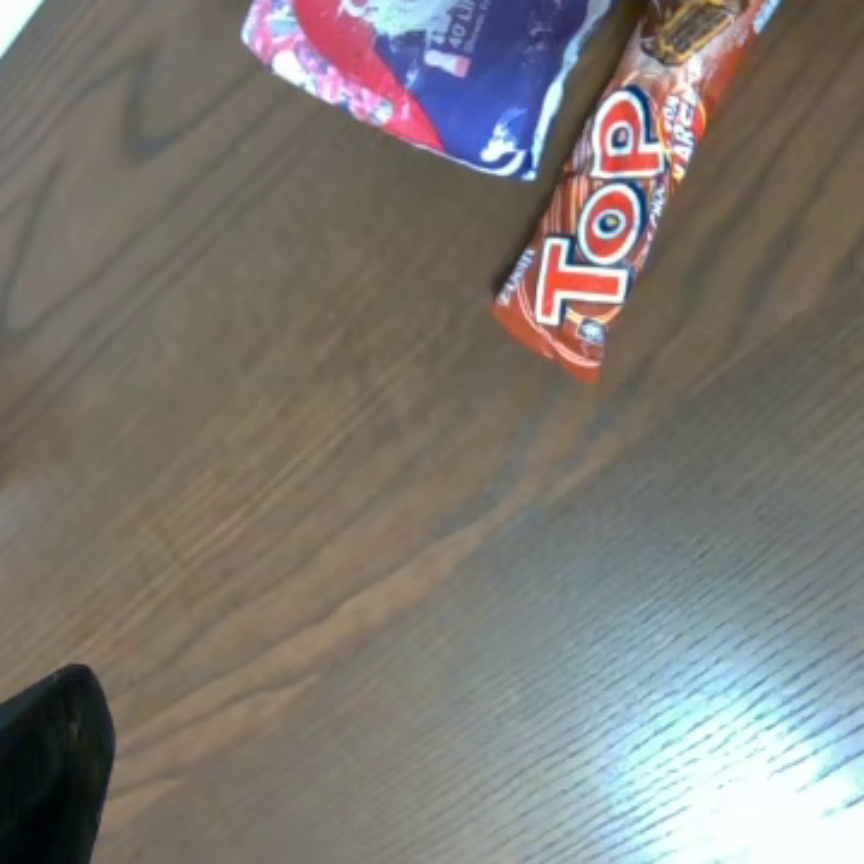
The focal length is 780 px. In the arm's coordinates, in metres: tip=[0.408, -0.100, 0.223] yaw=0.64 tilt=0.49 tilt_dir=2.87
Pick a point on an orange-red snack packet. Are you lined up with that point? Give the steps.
Orange-red snack packet: at (561, 297)
Spot straight below the gripper: (659, 489)
Gap right in the picture ~ -0.034 m
Gap up in the picture ~ 0.074 m
Picture right, in the arm's axes = (cos(yaw), sin(yaw)) = (cos(0.64), sin(0.64)) = (0.802, 0.597)
Picture up, in the arm's axes = (-sin(yaw), cos(yaw)) = (-0.597, 0.802)
Move = gap right * picture right + gap up * picture up = -0.034 * (0.802, 0.597) + 0.074 * (-0.597, 0.802) = (-0.071, 0.039) m
New position = tip + move = (0.408, -0.100) + (-0.071, 0.039) = (0.337, -0.061) m
Length of the move = sqrt((-0.071)**2 + 0.039**2) = 0.081 m
Lined up (within 0.02 m)? 0.081 >= 0.02, so no
